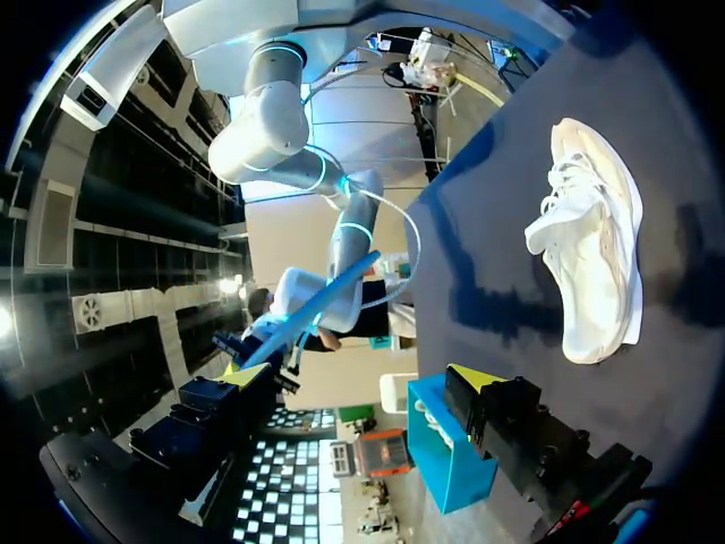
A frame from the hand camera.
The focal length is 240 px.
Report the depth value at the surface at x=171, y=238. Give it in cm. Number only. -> 427.8
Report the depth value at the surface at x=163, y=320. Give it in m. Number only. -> 3.997
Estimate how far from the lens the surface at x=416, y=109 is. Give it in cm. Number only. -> 215.8
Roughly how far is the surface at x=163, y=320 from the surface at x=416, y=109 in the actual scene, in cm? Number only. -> 610.2
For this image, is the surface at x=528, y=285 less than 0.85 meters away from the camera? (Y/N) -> Y
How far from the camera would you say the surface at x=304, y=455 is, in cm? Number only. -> 555.0
